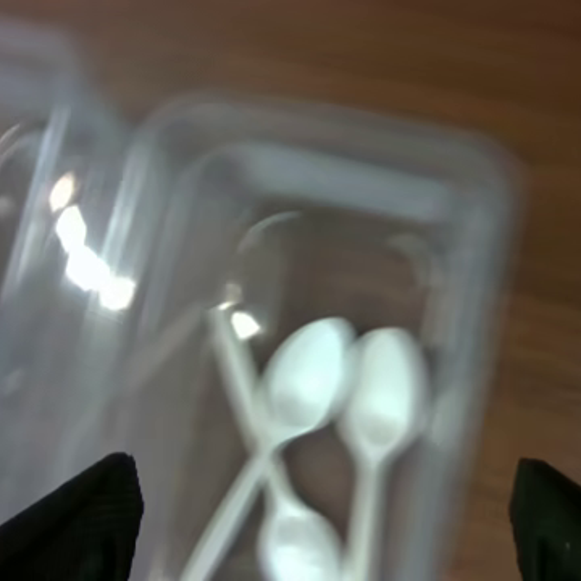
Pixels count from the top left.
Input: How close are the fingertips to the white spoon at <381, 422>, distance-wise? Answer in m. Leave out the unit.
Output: 0.169
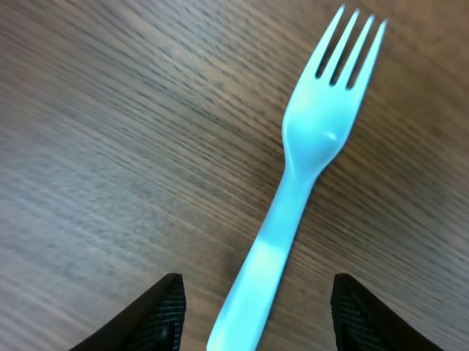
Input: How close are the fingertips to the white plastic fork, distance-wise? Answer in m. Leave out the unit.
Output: 0.071
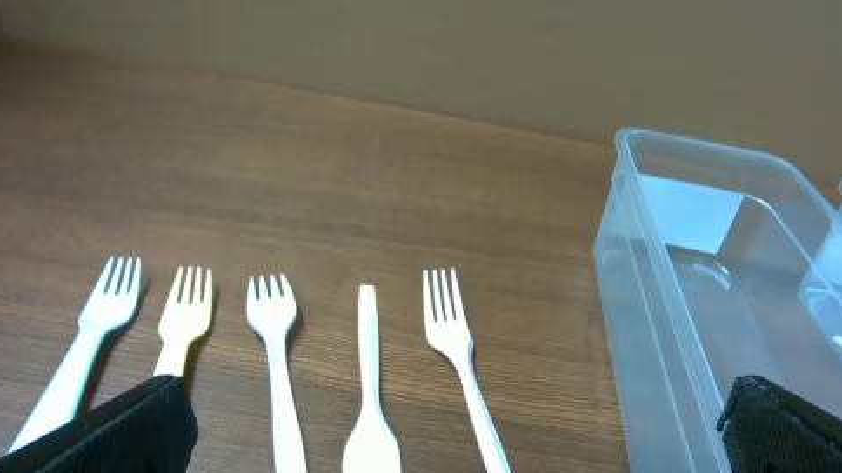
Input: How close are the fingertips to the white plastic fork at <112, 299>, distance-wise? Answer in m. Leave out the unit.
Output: 0.300
